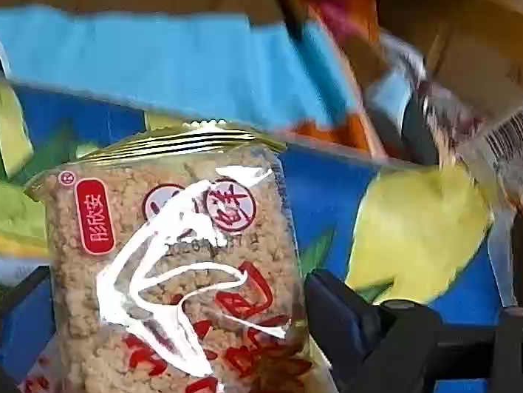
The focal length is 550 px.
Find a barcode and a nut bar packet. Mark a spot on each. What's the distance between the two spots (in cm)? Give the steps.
Barcode: pixel (513, 138), depth ≈ 41.1 cm
Nut bar packet: pixel (177, 285), depth ≈ 13.6 cm
Difference across the image ≈ 28.9 cm
Depth difference = 41.1 − 13.6 = 27.5 cm
Distance = √(difference across the image² + depth difference²) = √(28.9² + 27.5²) = 39.9 cm
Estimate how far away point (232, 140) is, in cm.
16.3
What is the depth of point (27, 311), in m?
0.117
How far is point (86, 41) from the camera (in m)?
0.345
